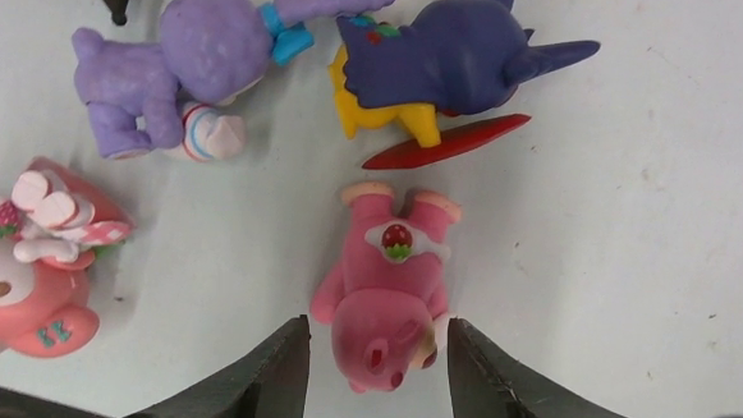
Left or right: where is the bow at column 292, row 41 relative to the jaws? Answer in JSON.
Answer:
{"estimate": "left"}
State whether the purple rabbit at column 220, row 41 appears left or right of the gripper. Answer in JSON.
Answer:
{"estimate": "left"}
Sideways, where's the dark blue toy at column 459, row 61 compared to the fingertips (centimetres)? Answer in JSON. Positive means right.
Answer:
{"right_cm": 2.2}
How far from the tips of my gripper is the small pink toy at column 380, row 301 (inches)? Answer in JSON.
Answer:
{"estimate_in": 0.4}
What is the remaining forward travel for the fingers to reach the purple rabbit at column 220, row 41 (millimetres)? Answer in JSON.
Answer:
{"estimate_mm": 51}
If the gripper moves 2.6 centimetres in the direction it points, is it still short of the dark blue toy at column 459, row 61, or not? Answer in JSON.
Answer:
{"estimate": true}
